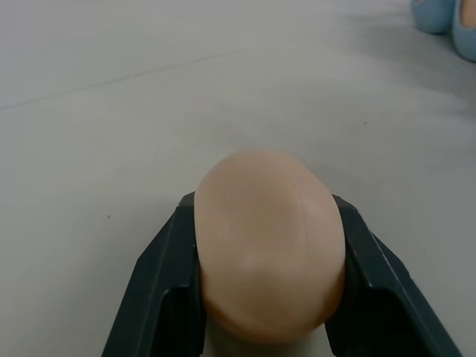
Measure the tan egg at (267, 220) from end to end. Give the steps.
Real span ≈ 4.3 cm
Edges: (260, 150), (281, 342)
Span in pixels = √((281 - 260)² + (342 - 150)²) = 193 px
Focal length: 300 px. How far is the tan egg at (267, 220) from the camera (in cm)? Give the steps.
Distance = focal length × real span / span in pixels = 300 × 4.3 / 193 = 6.7 cm
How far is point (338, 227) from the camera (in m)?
0.066
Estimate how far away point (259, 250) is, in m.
0.061
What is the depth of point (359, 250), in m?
0.062
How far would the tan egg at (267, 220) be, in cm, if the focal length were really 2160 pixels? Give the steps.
Distance = focal length × real span / span in pixels = 2160 × 4.3 / 193 = 48.1 cm
